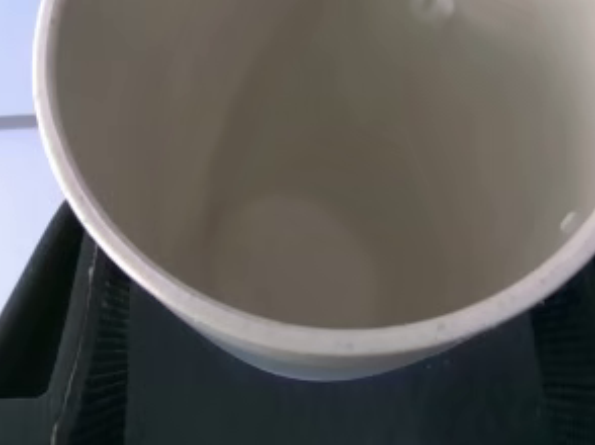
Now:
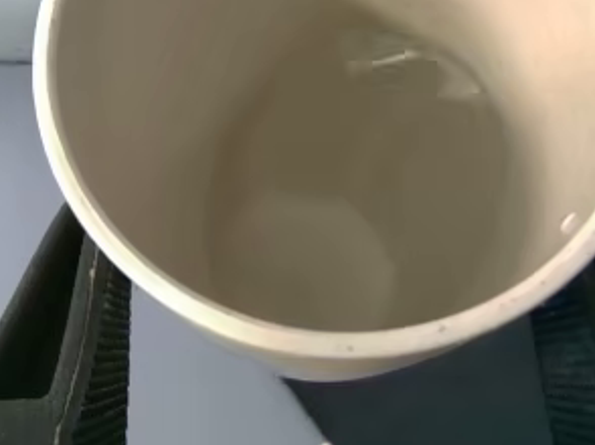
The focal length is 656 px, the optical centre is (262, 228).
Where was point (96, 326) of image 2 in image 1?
on the gripper
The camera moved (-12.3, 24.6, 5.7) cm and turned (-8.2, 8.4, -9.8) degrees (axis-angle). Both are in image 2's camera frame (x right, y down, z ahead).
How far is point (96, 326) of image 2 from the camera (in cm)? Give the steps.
Match in image 1: it moves with the camera, so can't triangulate
Depth ≈ 9.0 cm
